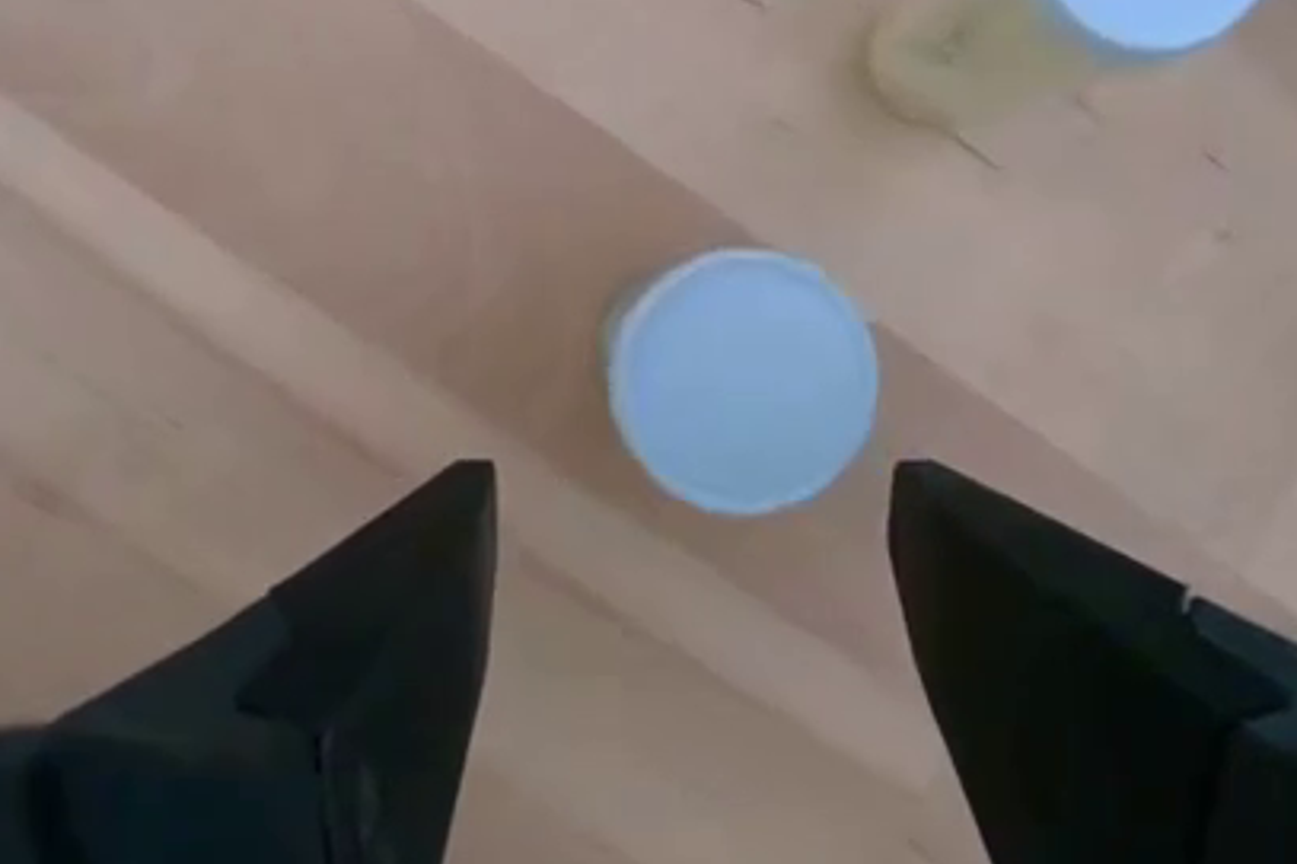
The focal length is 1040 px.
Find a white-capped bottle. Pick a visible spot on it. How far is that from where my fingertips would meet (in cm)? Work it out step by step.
Where the fingertips would meet: pixel (718, 504), depth: about 10.9 cm
White-capped bottle: pixel (740, 380), depth: about 10.0 cm
Ahead = object depth - fingertip depth = 10.0 - 10.9 = -0.9 cm
Right of the fingertips: about 0.1 cm
Down from the fingertips: about -1.3 cm
Distance = sqrt(ahead^2 + right^2 + down^2) = sqrt((-0.9)^2 + 0.1^2 + (-1.3)^2) = 1.6 cm
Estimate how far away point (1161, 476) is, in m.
0.164
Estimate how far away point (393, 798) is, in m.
0.070
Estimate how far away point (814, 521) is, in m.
0.163
